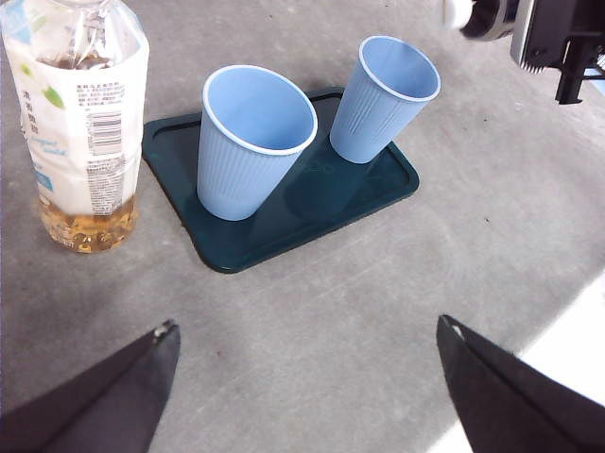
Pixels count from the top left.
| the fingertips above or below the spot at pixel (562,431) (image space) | above |
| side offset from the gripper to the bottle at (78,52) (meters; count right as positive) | -0.103 |
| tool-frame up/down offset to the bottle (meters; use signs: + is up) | 0.077 |
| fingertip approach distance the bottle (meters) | 0.101 |
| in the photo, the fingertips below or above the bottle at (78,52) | below |
